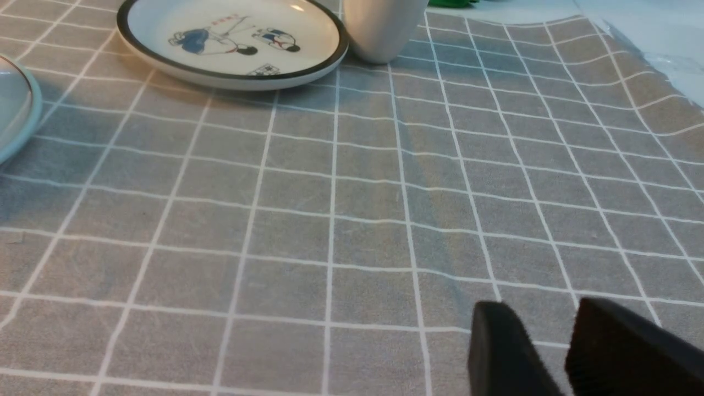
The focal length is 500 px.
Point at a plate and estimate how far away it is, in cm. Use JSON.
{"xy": [231, 44], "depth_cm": 43.6}
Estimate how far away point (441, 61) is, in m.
0.496
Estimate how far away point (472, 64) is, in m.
0.503
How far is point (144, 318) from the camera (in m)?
0.239
